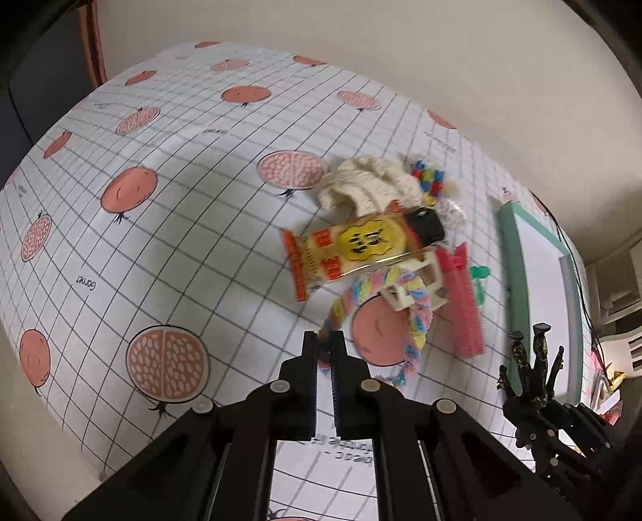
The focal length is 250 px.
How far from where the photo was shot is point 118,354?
13.7cm

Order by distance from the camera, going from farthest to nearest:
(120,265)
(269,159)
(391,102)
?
1. (391,102)
2. (269,159)
3. (120,265)

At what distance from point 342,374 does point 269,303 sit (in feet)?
0.355

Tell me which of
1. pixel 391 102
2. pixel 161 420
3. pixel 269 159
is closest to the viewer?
pixel 161 420

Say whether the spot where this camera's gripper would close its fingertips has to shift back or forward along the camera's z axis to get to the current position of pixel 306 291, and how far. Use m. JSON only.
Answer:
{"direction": "forward", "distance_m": 0.054}

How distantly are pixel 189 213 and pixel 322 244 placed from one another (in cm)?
12.3

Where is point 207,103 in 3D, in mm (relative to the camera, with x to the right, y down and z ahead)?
(-157, -241, 257)

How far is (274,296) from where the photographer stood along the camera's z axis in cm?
18.3

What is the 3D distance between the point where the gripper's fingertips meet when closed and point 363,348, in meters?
0.066

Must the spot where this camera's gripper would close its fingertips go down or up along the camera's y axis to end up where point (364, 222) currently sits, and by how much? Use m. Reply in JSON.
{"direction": "up", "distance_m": 0.073}

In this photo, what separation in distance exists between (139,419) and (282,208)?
0.217 meters

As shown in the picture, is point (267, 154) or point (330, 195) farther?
point (267, 154)

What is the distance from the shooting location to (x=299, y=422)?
0.063 meters

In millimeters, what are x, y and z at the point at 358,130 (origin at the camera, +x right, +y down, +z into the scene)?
(52, -193, 285)

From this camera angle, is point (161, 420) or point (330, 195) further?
point (330, 195)

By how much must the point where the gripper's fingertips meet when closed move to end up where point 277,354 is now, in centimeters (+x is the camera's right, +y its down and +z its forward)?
(-3.0, 2.2, 3.8)

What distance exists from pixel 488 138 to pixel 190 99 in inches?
22.50

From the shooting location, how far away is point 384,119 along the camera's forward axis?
313 millimetres

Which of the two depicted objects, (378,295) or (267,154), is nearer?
(378,295)

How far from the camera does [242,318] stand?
172 mm

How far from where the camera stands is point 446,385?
185 mm

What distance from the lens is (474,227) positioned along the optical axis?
0.266 m

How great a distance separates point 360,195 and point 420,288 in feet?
0.272

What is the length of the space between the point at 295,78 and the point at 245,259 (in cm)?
34.8

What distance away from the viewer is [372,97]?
0.337 meters

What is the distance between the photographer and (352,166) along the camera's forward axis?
21.0cm

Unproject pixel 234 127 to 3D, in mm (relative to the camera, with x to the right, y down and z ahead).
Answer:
(-101, -176, 244)
